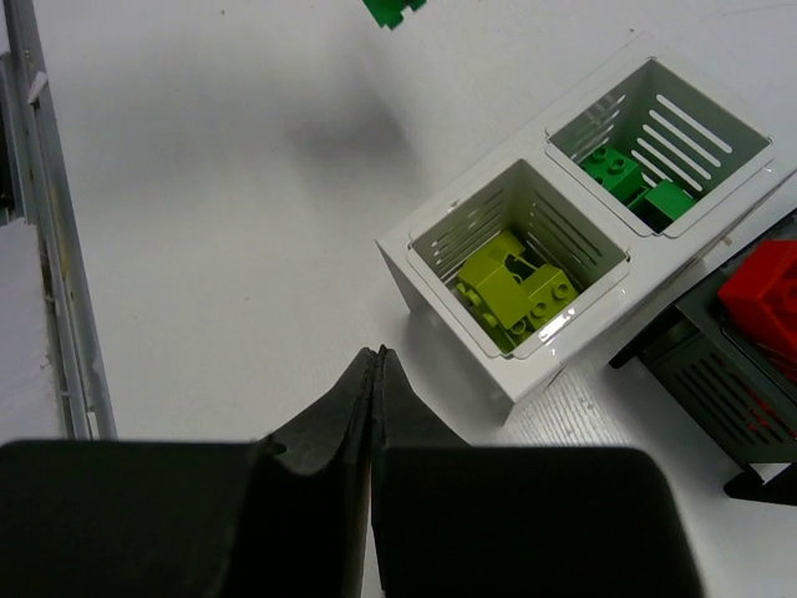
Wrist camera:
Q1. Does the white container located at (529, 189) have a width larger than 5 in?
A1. Nope.

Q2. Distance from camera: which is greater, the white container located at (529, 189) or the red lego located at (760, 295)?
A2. The white container.

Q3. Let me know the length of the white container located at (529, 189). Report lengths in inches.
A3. 7.2 in.

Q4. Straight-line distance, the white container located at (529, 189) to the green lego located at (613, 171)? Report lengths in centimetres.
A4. 6.8 cm.

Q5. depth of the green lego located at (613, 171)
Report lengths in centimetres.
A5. 29.6 cm.

